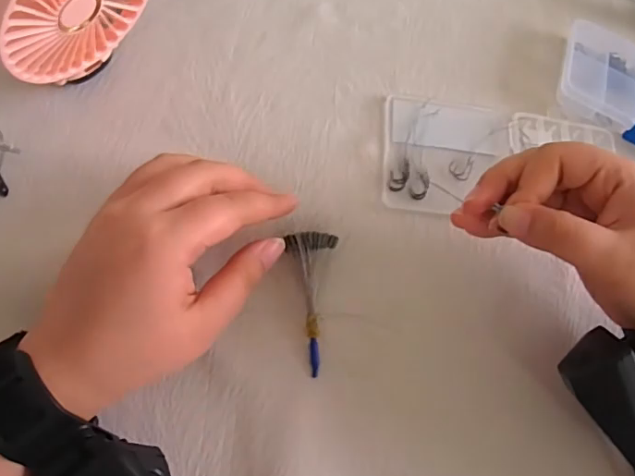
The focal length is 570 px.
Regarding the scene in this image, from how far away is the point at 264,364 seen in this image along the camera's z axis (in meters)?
0.260

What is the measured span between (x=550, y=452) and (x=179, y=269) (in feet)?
0.662

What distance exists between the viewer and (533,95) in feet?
1.060

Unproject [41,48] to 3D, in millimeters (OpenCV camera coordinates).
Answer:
(-131, -91, 237)

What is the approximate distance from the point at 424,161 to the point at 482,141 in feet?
0.123

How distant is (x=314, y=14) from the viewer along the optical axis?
1.092 ft

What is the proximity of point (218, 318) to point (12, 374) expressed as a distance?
88 mm

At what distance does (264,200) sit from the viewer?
0.786 feet

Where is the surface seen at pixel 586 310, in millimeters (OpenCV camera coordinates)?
(147, 39, 285)

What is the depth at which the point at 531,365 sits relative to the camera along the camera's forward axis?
271mm

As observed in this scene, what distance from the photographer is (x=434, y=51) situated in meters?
0.330

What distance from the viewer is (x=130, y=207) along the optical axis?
215 millimetres

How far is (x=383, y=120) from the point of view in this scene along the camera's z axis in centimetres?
31.0

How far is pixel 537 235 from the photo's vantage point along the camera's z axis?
0.714ft

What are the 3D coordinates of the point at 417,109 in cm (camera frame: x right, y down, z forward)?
(5.7, -7.3, 31.3)

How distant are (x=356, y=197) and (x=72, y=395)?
17.0 cm
